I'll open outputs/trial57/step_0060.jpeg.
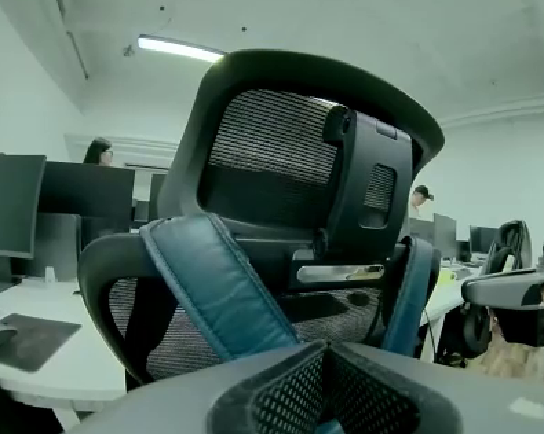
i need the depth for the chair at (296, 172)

The depth is 20.5 centimetres.

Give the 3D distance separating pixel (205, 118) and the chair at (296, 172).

That's roughly 9.9 centimetres.

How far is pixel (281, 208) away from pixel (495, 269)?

Estimated: 118.2 centimetres.

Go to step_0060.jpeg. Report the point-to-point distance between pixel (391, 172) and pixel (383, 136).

They're about 2.8 centimetres apart.

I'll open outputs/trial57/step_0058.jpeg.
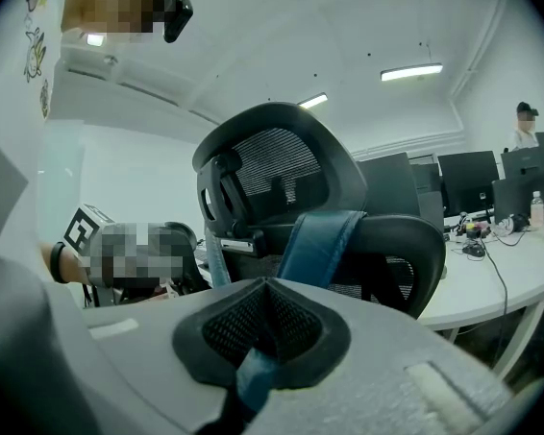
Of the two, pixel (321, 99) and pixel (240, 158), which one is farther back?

The farther one is pixel (321, 99).

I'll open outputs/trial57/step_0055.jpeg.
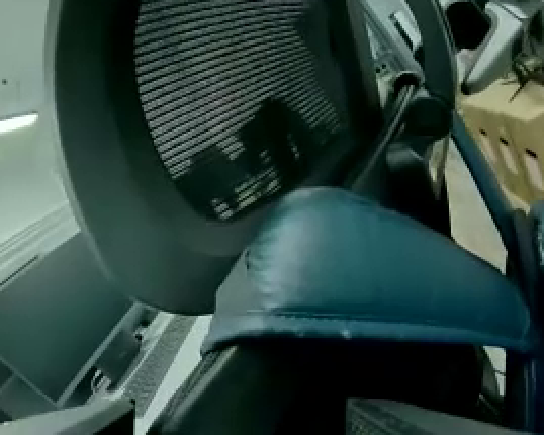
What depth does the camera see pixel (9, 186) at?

283.0 centimetres.

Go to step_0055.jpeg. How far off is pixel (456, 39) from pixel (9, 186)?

Somewhere around 410.0 centimetres.

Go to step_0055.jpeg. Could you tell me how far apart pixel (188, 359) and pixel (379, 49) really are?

350.7 centimetres or so.

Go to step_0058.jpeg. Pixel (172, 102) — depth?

It's about 183.0 centimetres away.

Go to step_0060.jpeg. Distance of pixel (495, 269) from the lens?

Its depth is about 63.3 centimetres.

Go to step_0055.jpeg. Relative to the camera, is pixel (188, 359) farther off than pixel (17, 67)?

Nope.

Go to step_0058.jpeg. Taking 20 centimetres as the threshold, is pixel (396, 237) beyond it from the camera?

Nope.

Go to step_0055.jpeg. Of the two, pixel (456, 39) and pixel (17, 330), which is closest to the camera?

The nearer one is pixel (456, 39).

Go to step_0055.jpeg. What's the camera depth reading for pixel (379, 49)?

Somewhere near 308.7 centimetres.

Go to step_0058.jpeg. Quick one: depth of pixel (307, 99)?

194.6 centimetres or so.

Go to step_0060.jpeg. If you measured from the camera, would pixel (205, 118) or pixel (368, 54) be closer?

Pixel (205, 118), I think.

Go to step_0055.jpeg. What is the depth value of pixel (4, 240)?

Somewhere near 260.6 centimetres.

